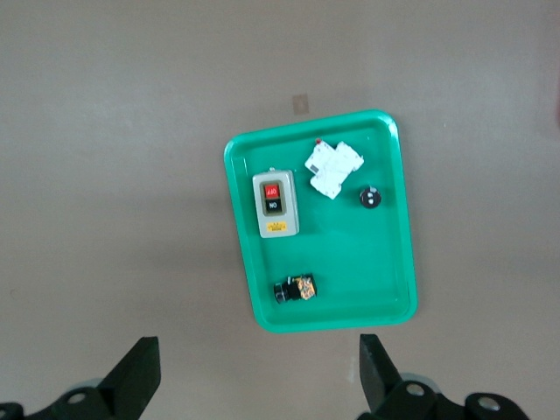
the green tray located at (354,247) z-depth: 53.9 cm
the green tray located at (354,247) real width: 25.8 cm
